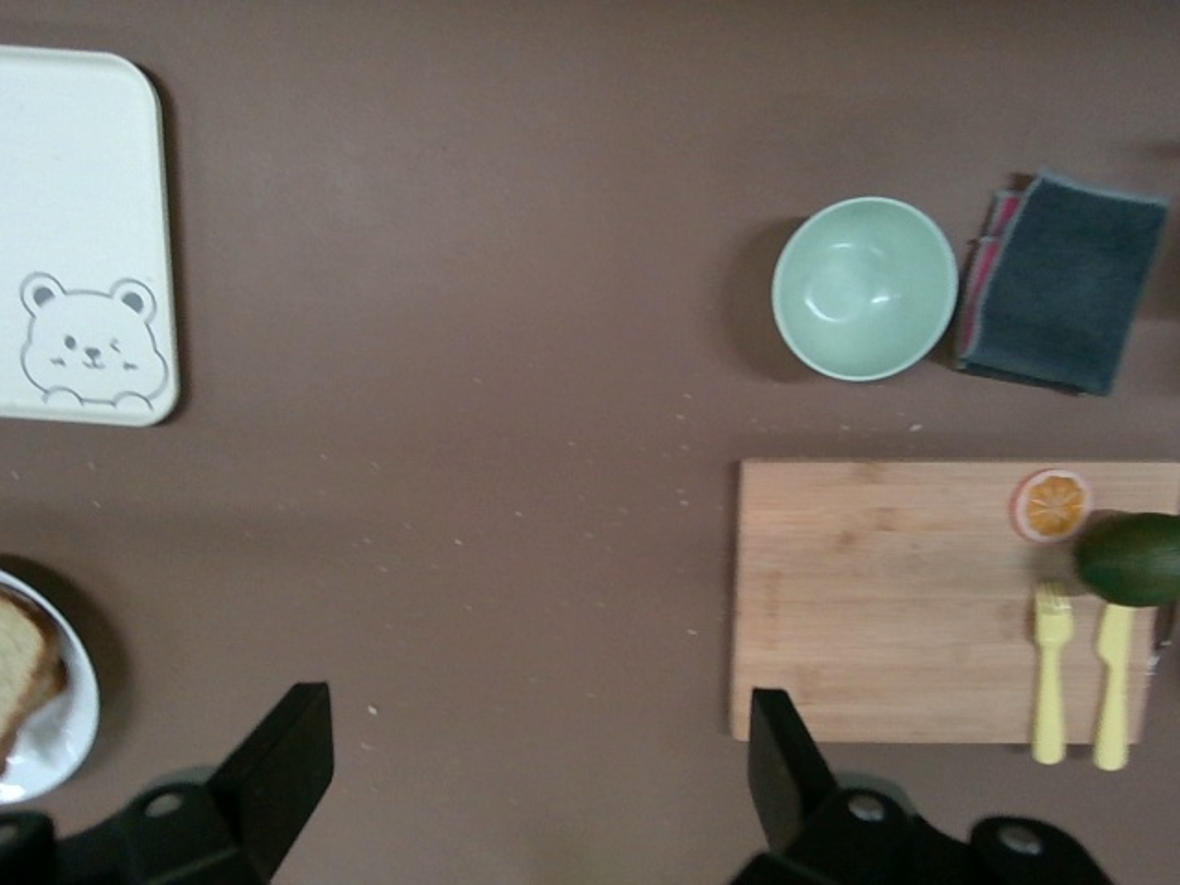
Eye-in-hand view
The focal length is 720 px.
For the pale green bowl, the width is twelve centimetres.
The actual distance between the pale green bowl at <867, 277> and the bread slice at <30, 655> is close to seventy centimetres.
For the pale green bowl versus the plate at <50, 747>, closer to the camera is the pale green bowl.
